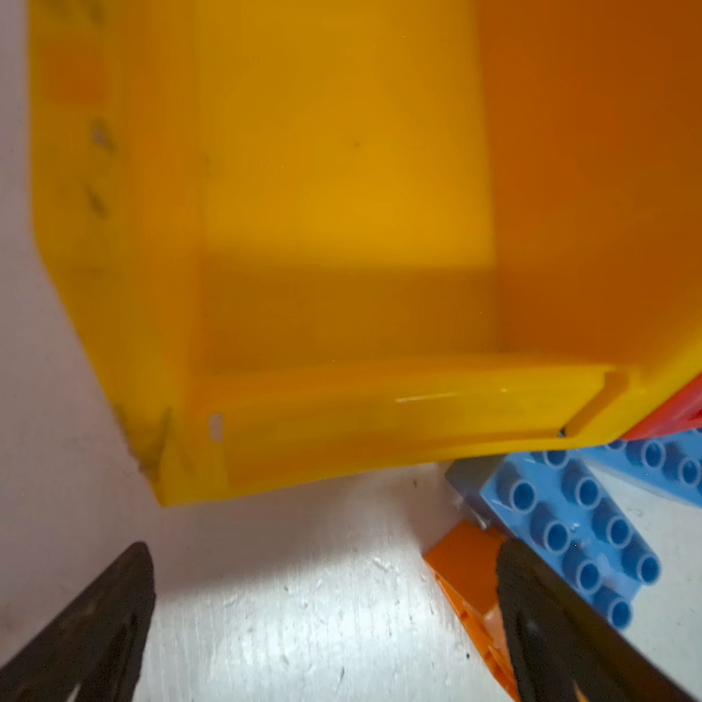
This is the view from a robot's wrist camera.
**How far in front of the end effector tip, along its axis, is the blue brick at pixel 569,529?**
Moving straight along its axis, the tool tip reaches the level of the blue brick at pixel 569,529 after 0.021 m.

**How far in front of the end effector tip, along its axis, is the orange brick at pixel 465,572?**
Moving straight along its axis, the tool tip reaches the level of the orange brick at pixel 465,572 after 0.013 m.

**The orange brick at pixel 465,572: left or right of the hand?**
Relative to the end effector, the orange brick at pixel 465,572 falls on the right.

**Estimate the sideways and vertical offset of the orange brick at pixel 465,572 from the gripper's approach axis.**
In the gripper's frame, pointing the fingers straight at the orange brick at pixel 465,572 calls for a shift of 0.044 m to the right and 0.021 m down.

